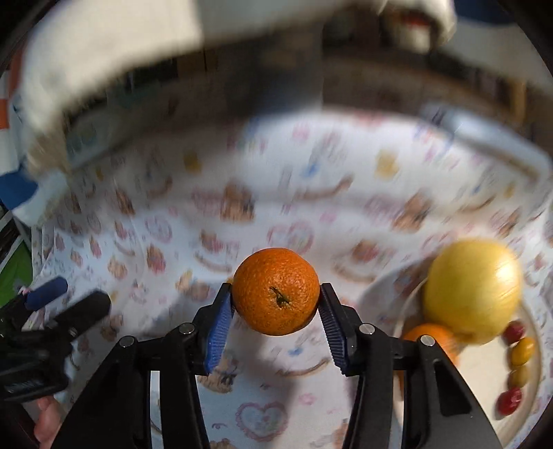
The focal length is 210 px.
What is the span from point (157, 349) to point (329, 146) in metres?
0.14

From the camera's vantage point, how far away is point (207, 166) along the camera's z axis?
0.458ft

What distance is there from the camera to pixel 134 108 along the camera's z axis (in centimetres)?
15.3

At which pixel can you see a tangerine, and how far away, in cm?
[275,292], 10.0 cm

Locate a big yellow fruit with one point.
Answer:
(474, 290)

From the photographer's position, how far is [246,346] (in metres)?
0.15

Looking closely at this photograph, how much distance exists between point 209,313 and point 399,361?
8.5cm

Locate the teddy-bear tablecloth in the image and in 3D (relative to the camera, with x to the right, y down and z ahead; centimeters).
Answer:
(173, 225), at (-9.6, -0.8, 18.2)

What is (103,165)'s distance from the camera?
0.16 m

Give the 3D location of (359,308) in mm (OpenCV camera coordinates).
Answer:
(73, 67, 168)

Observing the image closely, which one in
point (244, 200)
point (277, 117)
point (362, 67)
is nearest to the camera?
point (277, 117)

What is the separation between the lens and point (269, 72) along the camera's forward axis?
11.1cm

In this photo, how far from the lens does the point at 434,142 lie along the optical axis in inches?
4.01

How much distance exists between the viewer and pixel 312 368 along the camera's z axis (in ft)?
0.43

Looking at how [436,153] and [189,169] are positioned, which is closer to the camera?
[436,153]

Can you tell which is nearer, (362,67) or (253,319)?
(253,319)

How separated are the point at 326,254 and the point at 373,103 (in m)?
0.16

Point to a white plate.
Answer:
(473, 380)

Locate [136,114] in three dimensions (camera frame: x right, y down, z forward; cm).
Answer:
(-14.6, -12.4, 16.0)

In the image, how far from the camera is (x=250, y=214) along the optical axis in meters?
0.16

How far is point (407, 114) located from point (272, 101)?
0.455 ft
